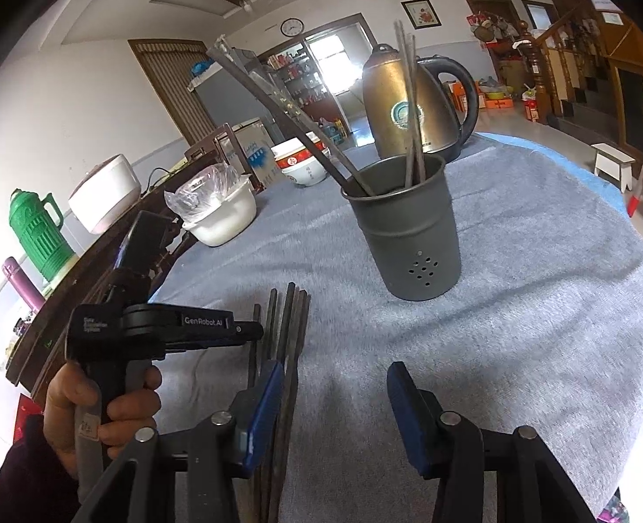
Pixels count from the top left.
[INFO] the holder near (405, 230) z distance from camera: 17 centimeters
[INFO] which farther the surface at (298, 489) vs the surface at (317, 415): The surface at (317, 415)
[INFO] the surface at (273, 324) camera distance: 27 centimeters
